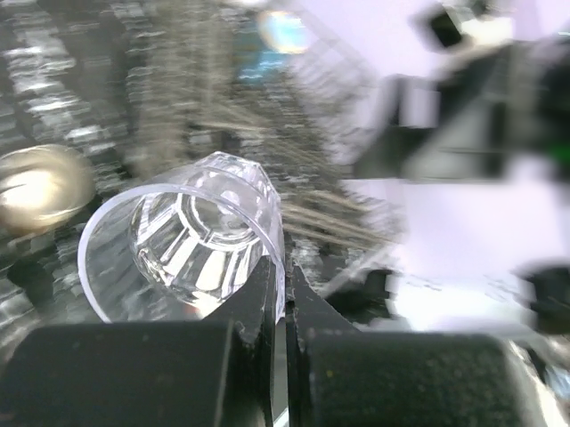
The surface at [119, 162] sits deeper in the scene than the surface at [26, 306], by thirteen centimetres.
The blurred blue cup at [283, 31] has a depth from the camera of sixty-four centimetres.
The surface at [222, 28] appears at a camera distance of seventy-eight centimetres.
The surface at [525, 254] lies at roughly seventy-one centimetres from the camera.
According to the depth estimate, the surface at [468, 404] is three centimetres from the camera.
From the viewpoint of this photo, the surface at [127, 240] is sixteen centimetres away.
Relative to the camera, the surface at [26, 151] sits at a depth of thirty-six centimetres.
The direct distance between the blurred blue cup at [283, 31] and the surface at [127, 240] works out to sixty-one centimetres.
